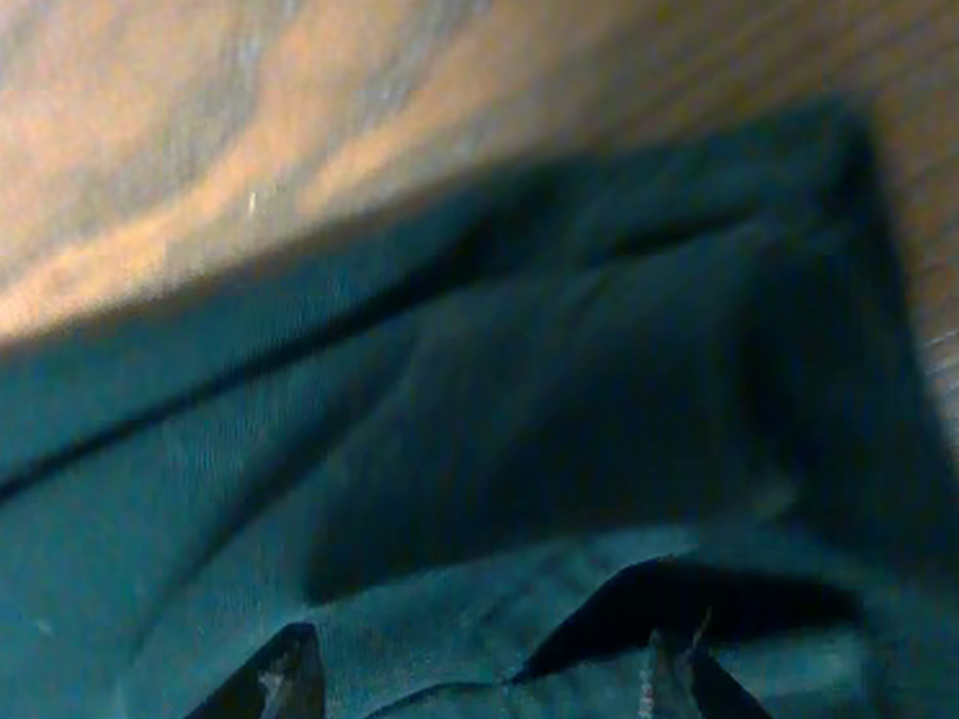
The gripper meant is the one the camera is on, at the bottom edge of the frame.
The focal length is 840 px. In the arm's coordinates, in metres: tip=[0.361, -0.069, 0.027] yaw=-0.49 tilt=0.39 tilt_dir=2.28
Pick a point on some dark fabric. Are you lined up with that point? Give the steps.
Dark fabric: pixel (571, 387)
Going straight down, the gripper lands at: (563, 562)
Gap right in the image ≈ -0.001 m
Gap up in the image ≈ 0.027 m
Image right, in the arm's axes = (cos(yaw), sin(yaw)) = (cos(-0.49), sin(-0.49)) = (0.882, -0.471)
Image up, in the arm's axes = (-sin(yaw), cos(yaw)) = (0.471, 0.882)
Move = gap right × image right + gap up × image up = -0.001 × (0.882, -0.471) + 0.027 × (0.471, 0.882) = (0.012, 0.024) m
Target = tip + move = (0.361, -0.069) + (0.012, 0.024) = (0.373, -0.045) m
Length of the move = √(0.012² + 0.024²) = 0.027 m
Lined up (within 0.02 m)? 0.027 ≥ 0.02, so no
